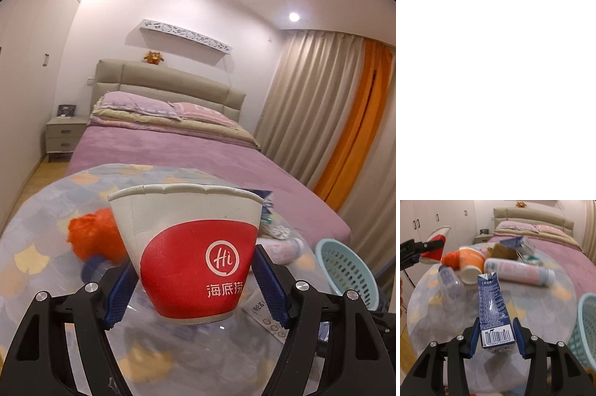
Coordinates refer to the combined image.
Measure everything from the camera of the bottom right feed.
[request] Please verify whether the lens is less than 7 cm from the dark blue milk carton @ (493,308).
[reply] no
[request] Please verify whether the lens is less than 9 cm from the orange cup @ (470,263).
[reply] no
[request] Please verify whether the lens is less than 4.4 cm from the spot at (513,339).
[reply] no
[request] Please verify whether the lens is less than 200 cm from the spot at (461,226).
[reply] yes
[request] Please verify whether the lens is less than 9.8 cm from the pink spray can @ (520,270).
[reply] no
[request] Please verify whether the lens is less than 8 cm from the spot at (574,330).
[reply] no
